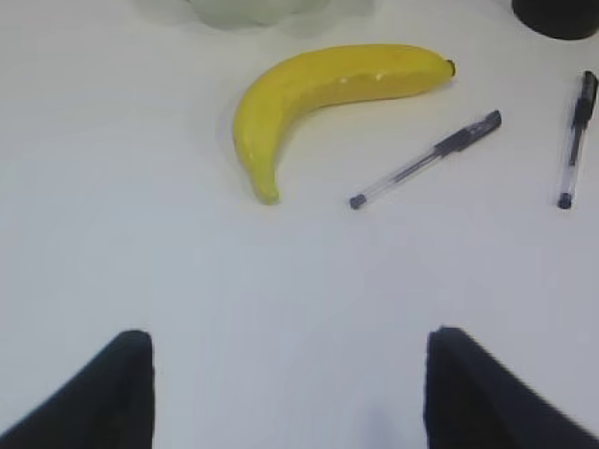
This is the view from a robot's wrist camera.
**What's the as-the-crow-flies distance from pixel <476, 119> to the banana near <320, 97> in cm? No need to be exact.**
13

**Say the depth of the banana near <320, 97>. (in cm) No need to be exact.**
47

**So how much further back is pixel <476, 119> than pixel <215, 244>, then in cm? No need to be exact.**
10

